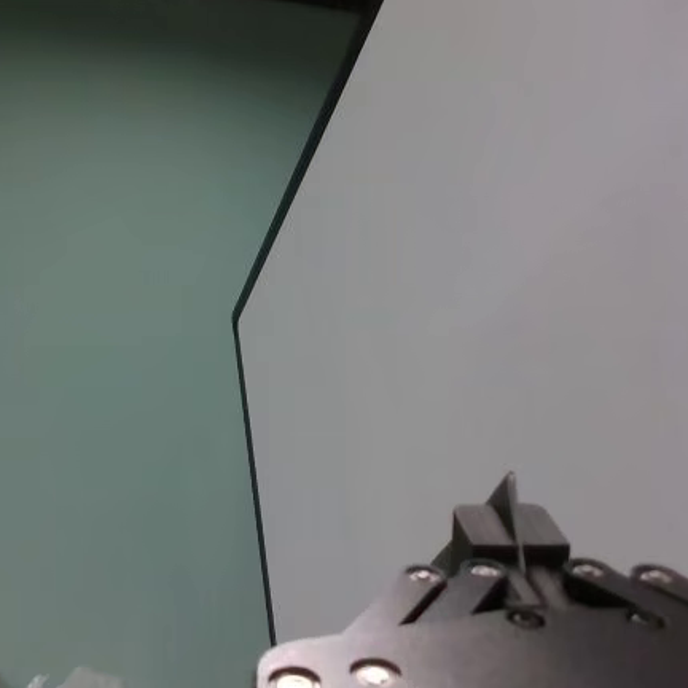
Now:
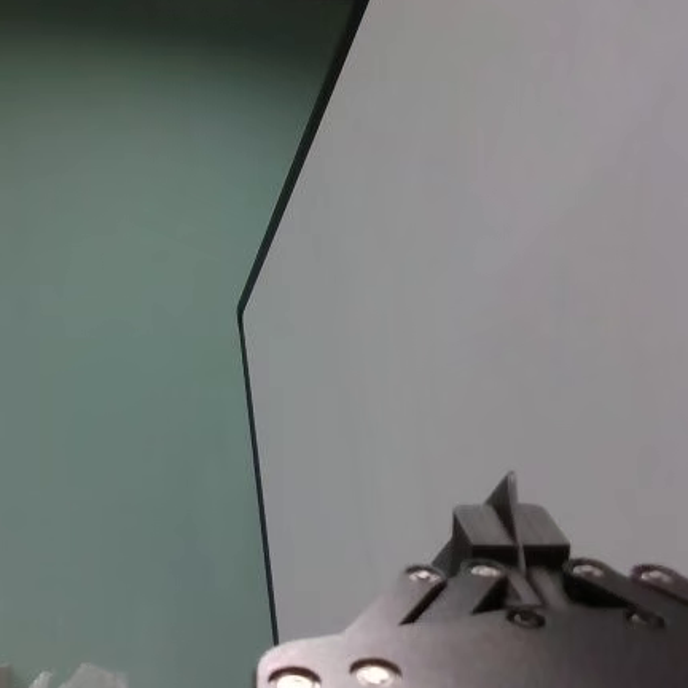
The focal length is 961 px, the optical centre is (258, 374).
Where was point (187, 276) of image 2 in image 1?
[174, 280]
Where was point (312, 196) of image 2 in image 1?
[313, 206]
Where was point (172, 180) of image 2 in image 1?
[159, 184]
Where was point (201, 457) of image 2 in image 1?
[188, 461]
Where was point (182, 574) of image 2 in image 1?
[170, 577]
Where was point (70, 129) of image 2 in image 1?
[57, 133]
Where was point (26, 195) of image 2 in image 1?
[13, 198]
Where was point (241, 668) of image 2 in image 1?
[228, 670]
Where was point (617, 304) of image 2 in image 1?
[631, 320]
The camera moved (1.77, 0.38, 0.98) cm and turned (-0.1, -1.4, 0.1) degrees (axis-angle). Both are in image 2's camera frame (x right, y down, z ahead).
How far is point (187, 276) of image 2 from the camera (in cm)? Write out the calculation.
In image 1: (174, 280)
Lens distortion: small
With the camera's turn undone = (174, 280) rotated by (0.1, 1.4, -0.1) degrees = (197, 279)
Shift in x = 197 - 187 = 10 px
Pixels from centre = 197 - 258 = -61 px
Depth = (focal length * move right - pixels from centre * move ahead) / shift = (961 * 1.77 - (-61) * 0.98) / 10 = (1700.97 - (-59.78)) / 10 = 1760.75 / 10 = 176.1 cm
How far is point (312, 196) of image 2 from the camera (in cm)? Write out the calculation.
In image 1: (313, 206)
Lens distortion: small
With the camera's turn undone = (313, 206) rotated by (0.1, 1.4, -0.1) degrees = (336, 204)
Shift in x = 336 - 312 = 24 px
Pixels from centre = 336 - 258 = 78 px
Depth = (focal length * move right - pixels from centre * move ahead) / shift = (961 * 1.77 - 78 * 0.98) / 24 = (1700.97 - 76.44) / 24 = 1624.53 / 24 = 67.7 cm
